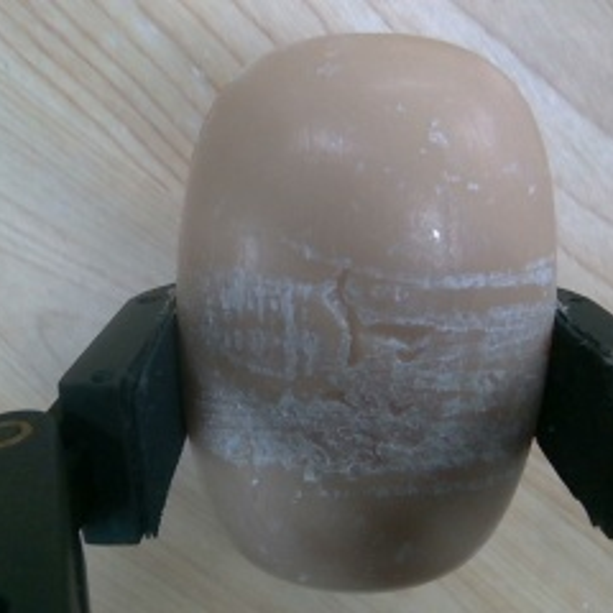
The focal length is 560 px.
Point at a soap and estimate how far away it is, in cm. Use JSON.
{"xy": [366, 249], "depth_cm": 7.0}
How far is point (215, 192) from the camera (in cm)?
7.6
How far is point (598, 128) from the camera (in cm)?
11.9
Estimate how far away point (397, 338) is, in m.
0.073
